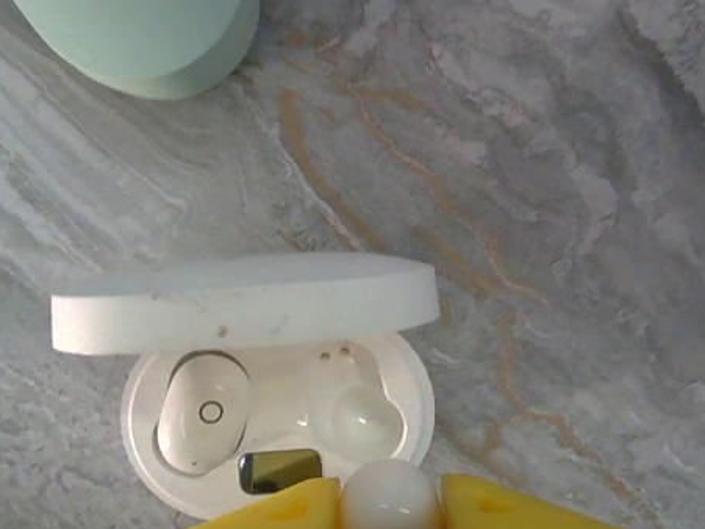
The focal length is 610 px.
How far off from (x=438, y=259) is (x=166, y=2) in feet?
0.23

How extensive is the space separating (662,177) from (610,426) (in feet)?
0.18

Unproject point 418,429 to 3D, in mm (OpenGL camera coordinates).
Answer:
(13, -32, -116)

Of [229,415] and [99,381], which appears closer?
[229,415]

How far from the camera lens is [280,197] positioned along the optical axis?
13.1 centimetres

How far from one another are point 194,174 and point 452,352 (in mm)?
67

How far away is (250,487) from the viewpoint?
0.12 m

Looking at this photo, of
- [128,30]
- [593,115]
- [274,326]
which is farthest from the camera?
[593,115]

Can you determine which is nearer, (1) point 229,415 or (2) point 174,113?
(1) point 229,415

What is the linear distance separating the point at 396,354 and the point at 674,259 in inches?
2.64

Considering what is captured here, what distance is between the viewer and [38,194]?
0.434 ft

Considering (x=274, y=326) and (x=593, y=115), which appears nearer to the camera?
(x=274, y=326)

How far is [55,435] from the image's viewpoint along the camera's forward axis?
135 mm

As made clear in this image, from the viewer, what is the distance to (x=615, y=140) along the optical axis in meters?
0.13

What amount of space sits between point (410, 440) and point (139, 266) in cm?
6.7

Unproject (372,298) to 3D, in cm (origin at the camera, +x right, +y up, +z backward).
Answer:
(0.3, -0.4, -8.1)

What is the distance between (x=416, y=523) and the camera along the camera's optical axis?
80mm

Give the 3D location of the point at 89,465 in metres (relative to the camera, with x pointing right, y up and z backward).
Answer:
(-0.057, -0.044, -0.135)

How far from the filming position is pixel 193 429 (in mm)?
109

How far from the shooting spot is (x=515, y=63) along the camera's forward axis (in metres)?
0.13

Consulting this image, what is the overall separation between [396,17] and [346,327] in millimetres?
78

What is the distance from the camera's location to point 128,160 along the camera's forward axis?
0.13m

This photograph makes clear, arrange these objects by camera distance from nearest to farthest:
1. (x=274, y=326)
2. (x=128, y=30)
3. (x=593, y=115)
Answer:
(x=274, y=326), (x=128, y=30), (x=593, y=115)
